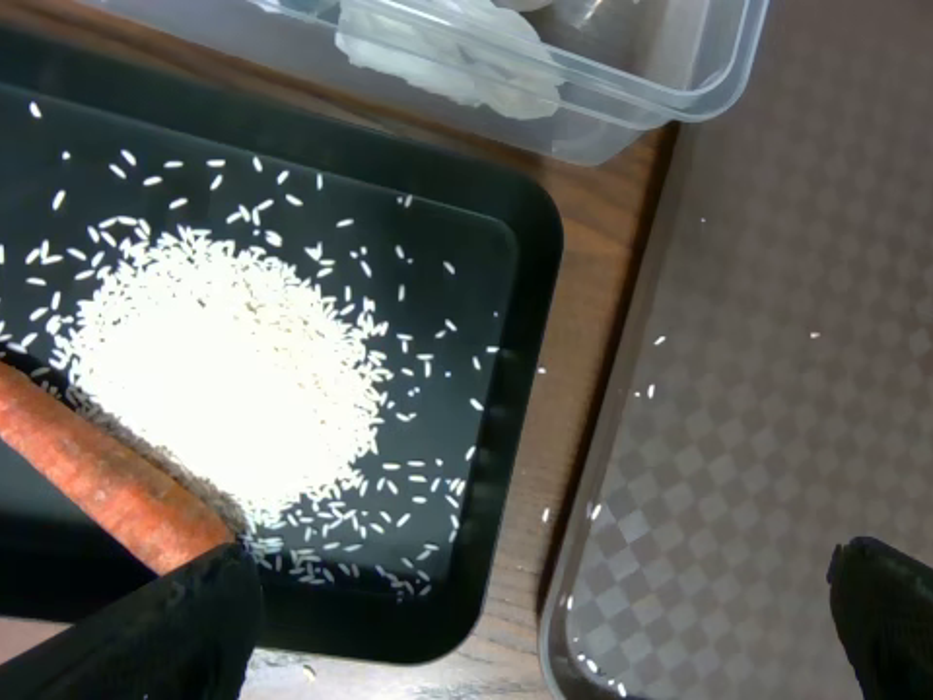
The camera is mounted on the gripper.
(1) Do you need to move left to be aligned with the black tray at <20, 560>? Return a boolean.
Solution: True
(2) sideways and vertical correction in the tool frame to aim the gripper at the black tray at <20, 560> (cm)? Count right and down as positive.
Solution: (-19.4, 10.1)
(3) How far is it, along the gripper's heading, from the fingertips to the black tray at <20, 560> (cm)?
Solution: 10.4
